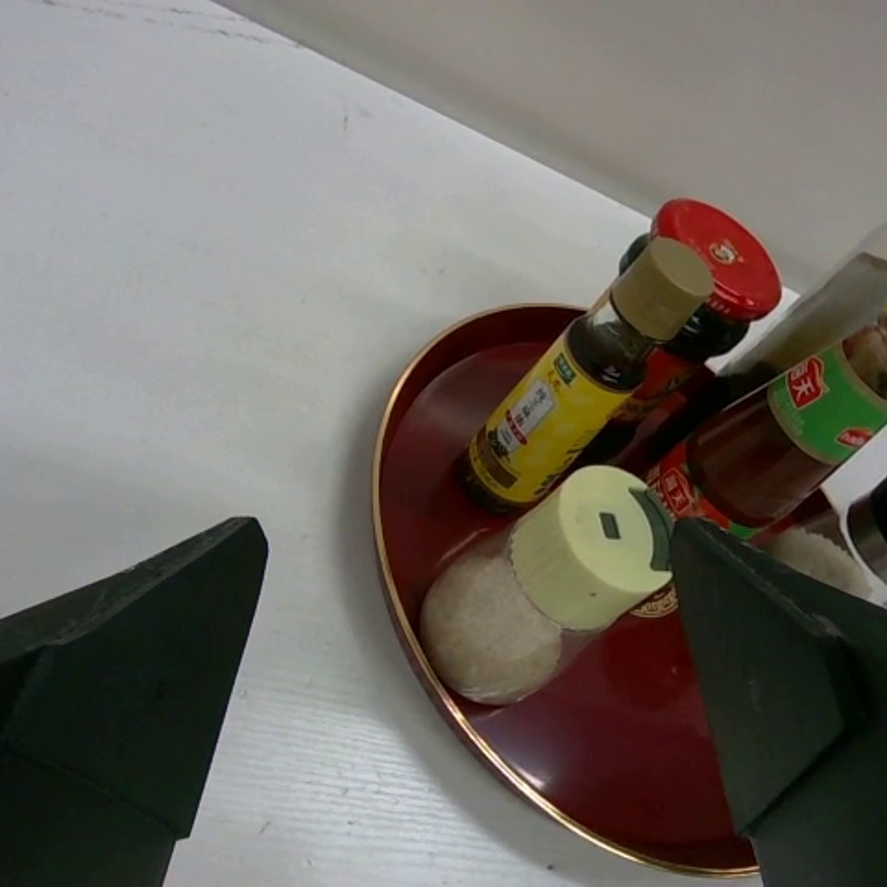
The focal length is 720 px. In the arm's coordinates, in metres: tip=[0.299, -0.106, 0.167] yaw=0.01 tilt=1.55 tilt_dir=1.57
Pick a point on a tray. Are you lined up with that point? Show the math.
Tray: at (608, 749)
Where the gripper would land if it went straight down: (276, 737)
Offset right in the image ≈ 0.141 m
Offset up in the image ≈ 0.013 m
Image right, in the arm's axes = (cos(yaw), sin(yaw)) = (cos(0.01), sin(0.01)) = (1.000, 0.010)
Image up, in the arm's axes = (-sin(yaw), cos(yaw)) = (-0.010, 1.000)
Move = offset right · image right + offset up · image up = 0.141 · (1.000, 0.010) + 0.013 · (-0.010, 1.000) = (0.141, 0.014) m
Goal = tip + move = (0.299, -0.106) + (0.141, 0.014) = (0.440, -0.092) m
Distance to move = √(0.141² + 0.014²) = 0.142 m
Lined up (within 0.02 m)? 0.142 ≥ 0.02, so no
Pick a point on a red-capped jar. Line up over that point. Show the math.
Red-capped jar: at (745, 294)
Where the gripper would land if it went straight down: (276, 737)
Offset right in the image ≈ 0.131 m
Offset up in the image ≈ 0.158 m
Image right, in the arm's axes = (cos(yaw), sin(yaw)) = (cos(0.01), sin(0.01)) = (1.000, 0.010)
Image up, in the arm's axes = (-sin(yaw), cos(yaw)) = (-0.010, 1.000)
Move = offset right · image right + offset up · image up = 0.131 · (1.000, 0.010) + 0.158 · (-0.010, 1.000) = (0.129, 0.159) m
Goal = tip + move = (0.299, -0.106) + (0.129, 0.159) = (0.428, 0.053) m
Distance to move = √(0.129² + 0.159²) = 0.205 m
Lined up before moving (within 0.02 m)? 0.205 ≥ 0.02, so no
